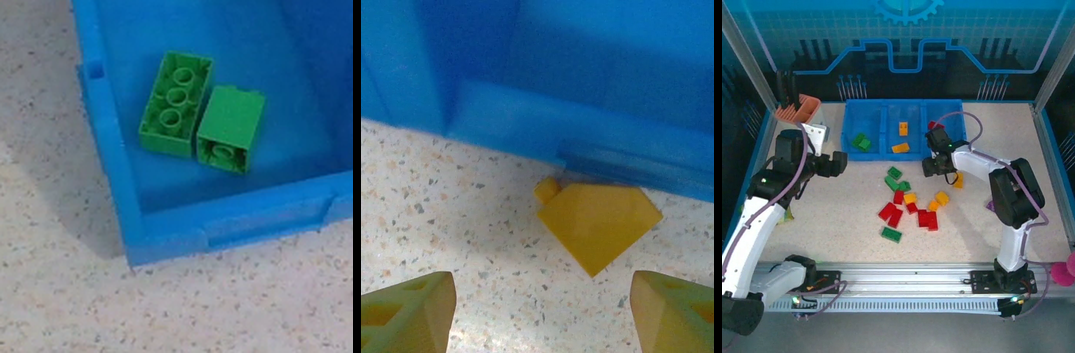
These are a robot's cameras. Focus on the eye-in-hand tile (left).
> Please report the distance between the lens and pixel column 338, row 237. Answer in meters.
I'd say 0.395 meters.
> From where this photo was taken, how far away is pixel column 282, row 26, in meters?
It's 0.471 meters away.
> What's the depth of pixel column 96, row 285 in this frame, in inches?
The camera is 15.3 inches from pixel column 96, row 285.
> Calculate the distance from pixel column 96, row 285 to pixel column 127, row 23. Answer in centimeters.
19.3 centimeters
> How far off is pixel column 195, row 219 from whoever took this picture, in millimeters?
It's about 349 millimeters away.
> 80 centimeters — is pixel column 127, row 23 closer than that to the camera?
yes
